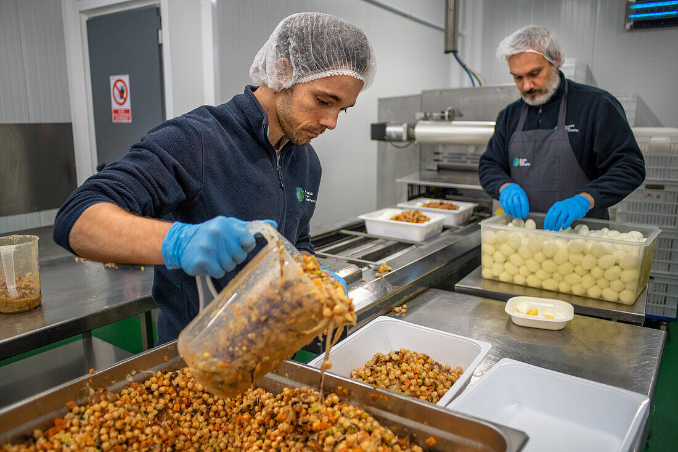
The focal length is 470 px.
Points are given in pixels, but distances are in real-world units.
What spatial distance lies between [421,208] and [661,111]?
3.33 metres

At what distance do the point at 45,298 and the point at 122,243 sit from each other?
130 cm

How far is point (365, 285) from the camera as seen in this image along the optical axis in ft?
6.18

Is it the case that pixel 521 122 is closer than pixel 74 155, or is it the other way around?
pixel 521 122

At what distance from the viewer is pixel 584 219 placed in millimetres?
2088

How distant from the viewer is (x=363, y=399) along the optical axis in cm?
98

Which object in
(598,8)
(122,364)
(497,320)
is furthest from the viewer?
(598,8)

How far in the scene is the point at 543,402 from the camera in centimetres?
122

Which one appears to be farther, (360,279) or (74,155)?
(74,155)

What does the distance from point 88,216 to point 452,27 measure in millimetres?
4600

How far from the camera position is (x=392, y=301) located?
6.22 ft

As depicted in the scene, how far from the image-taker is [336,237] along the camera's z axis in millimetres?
2824

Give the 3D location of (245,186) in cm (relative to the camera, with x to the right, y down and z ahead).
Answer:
(-28, -12, 139)

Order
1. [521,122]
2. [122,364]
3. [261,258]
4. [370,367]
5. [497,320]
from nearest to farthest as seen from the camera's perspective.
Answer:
[261,258], [122,364], [370,367], [497,320], [521,122]

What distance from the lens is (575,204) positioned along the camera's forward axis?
200cm

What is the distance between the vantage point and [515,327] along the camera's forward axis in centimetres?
166

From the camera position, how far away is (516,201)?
2152 mm

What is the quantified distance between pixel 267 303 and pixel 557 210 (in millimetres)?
1547

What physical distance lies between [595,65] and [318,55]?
15.9ft

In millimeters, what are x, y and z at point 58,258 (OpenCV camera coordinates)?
(-1536, 175, 2570)

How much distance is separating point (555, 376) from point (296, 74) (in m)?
1.10

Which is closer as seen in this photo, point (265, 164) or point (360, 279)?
point (265, 164)

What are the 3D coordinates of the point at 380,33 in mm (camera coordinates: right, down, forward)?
(412, -1904, 4652)
